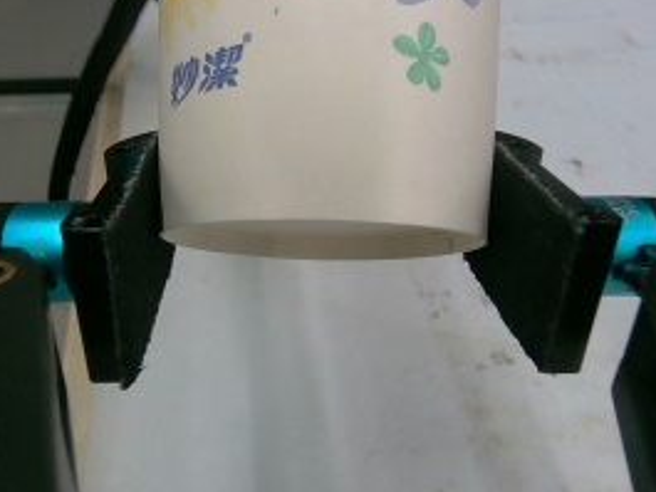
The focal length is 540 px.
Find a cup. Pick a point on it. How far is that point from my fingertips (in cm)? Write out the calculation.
Where the fingertips would meet: pixel (316, 231), depth ~ 11.2 cm
Cup: pixel (325, 63), depth ~ 7.3 cm
Ahead = object depth - fingertip depth = 7.3 - 11.2 = -3.9 cm
Right of the fingertips ~ -0.2 cm
Down from the fingertips ~ -2.5 cm
Total distance = sqrt(ahead**2 + right**2 + down**2) = sqrt((-3.9)**2 + (-0.2)**2 + (-2.5)**2) = 4.6 cm
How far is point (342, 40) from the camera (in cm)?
7.3
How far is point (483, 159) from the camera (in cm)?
8.5
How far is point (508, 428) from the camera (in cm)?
19.7
